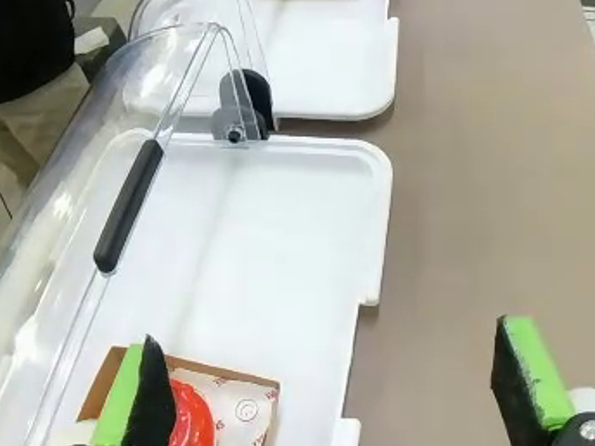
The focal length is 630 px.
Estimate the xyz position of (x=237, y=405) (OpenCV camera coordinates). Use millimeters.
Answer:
(-44, 138, 456)

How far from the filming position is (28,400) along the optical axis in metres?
0.29

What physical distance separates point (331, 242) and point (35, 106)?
66.5cm

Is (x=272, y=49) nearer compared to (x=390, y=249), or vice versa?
(x=390, y=249)

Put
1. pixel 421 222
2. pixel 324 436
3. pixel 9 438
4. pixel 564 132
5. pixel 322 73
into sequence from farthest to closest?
pixel 322 73
pixel 564 132
pixel 421 222
pixel 324 436
pixel 9 438

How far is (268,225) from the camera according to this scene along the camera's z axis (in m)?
0.58

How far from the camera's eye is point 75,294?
0.33 metres

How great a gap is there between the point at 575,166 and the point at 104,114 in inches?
17.85

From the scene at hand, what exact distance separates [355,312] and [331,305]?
2.8cm

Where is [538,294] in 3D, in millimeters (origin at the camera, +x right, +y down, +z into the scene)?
(208, 65, 513)

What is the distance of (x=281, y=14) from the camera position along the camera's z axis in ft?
2.62

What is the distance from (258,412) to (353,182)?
24.5 cm

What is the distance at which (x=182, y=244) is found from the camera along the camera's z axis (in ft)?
1.88

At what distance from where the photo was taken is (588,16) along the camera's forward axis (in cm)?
97.9

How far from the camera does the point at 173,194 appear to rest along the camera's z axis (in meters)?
0.61

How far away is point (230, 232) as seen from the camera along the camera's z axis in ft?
1.90

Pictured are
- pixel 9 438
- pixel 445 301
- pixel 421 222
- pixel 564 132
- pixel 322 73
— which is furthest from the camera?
pixel 322 73

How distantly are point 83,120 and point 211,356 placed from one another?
215mm

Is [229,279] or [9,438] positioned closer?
[9,438]

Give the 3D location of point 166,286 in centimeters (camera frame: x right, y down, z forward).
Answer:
(-11.5, 5.7, 54.8)

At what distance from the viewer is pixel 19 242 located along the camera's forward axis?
403 millimetres

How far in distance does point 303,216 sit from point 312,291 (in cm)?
8.0

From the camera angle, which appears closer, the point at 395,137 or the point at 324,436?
the point at 324,436
